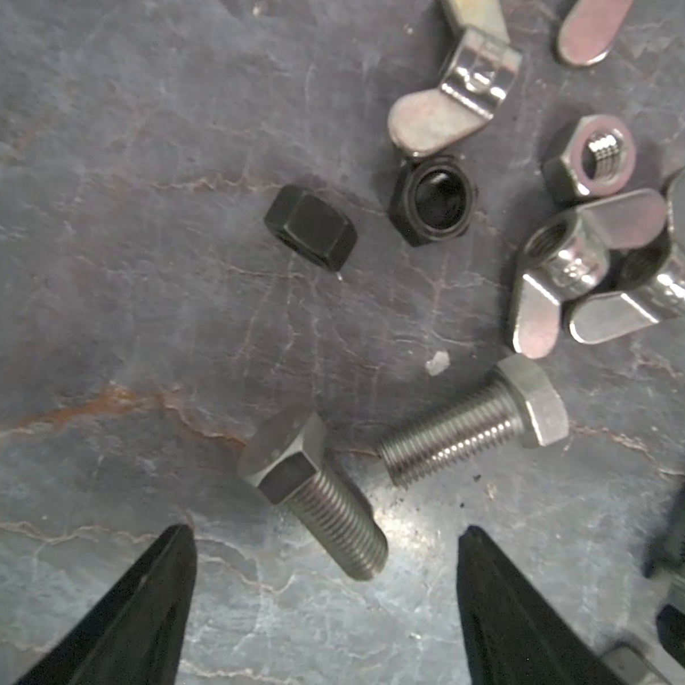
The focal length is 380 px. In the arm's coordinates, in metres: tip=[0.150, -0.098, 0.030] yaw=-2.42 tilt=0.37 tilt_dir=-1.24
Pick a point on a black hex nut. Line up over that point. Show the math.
Black hex nut: pixel (304, 220)
Where the gripper would land: (314, 532)
Error right in the image ≈ -0.002 m
Error up in the image ≈ 0.075 m
Image right, in the arm's axes = (cos(yaw), sin(yaw)) = (cos(-2.42), sin(-2.42)) = (-0.751, -0.661)
Image up, in the arm's axes = (-sin(yaw), cos(yaw)) = (0.661, -0.751)
Move = error right × image right + error up × image up = -0.002 × (-0.751, -0.661) + 0.075 × (0.661, -0.751) = (0.051, -0.055) m
Target = tip + move = (0.150, -0.098) + (0.051, -0.055) = (0.201, -0.153) m
Distance to move = √(0.051² + (-0.055)²) = 0.075 m
Lined up before moving (within 0.02 m)? 0.075 ≥ 0.02, so no
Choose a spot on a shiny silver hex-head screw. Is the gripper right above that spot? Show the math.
Shiny silver hex-head screw: pixel (517, 407)
Where the gripper would land: (314, 532)
Error right in the image ≈ 0.056 m
Error up in the image ≈ 0.029 m
Image right, in the arm's axes = (cos(yaw), sin(yaw)) = (cos(-2.42), sin(-2.42)) = (-0.751, -0.661)
Image up, in the arm's axes = (-sin(yaw), cos(yaw)) = (0.661, -0.751)
Move = error right × image right + error up × image up = 0.056 × (-0.751, -0.661) + 0.029 × (0.661, -0.751) = (-0.023, -0.059) m
Target = tip + move = (0.150, -0.098) + (-0.023, -0.059) = (0.127, -0.157) m
Distance to move = √((-0.023)² + (-0.059)²) = 0.063 m
Lined up (within 0.02 m)? 0.063 ≥ 0.02, so no
